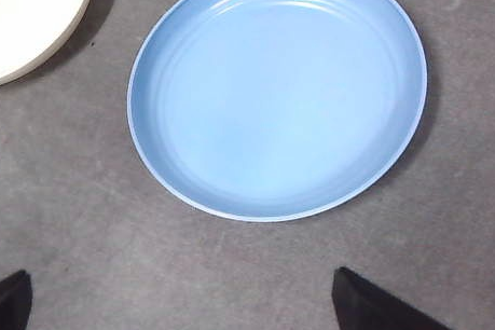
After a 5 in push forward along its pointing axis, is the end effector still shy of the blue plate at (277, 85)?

Yes

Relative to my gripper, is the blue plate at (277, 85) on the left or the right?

Right

